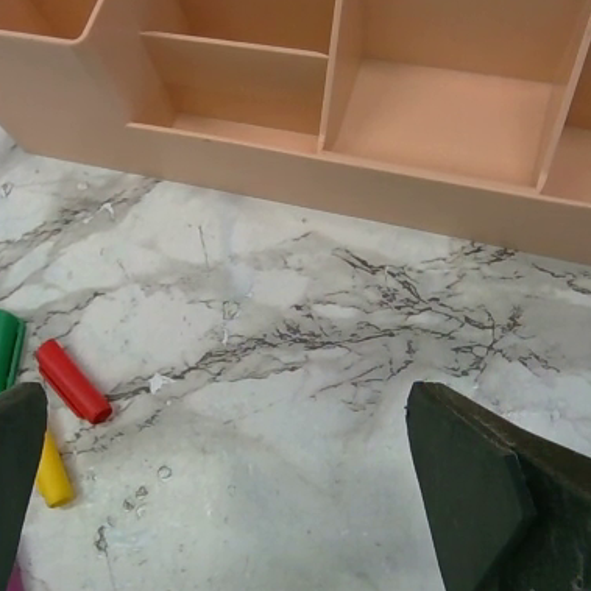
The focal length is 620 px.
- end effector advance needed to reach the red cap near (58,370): 67 mm
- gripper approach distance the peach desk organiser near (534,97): 136 mm
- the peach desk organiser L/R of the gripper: Right
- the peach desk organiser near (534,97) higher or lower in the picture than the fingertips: Higher
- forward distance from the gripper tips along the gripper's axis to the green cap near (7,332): 87 mm
